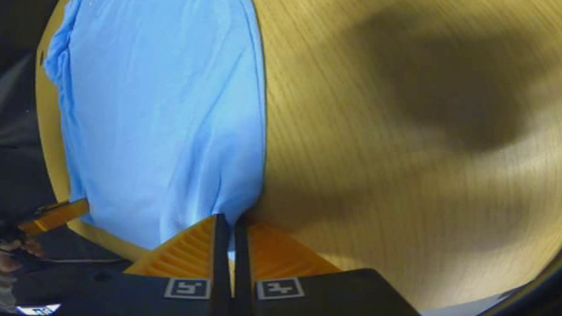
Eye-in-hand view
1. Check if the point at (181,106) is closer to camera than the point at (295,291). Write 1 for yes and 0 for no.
0
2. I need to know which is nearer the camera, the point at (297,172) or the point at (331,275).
Pretty sure it's the point at (331,275).
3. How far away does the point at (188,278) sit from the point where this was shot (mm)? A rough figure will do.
Depth: 81 millimeters.
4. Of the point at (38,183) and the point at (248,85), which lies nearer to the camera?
The closer one is the point at (248,85).
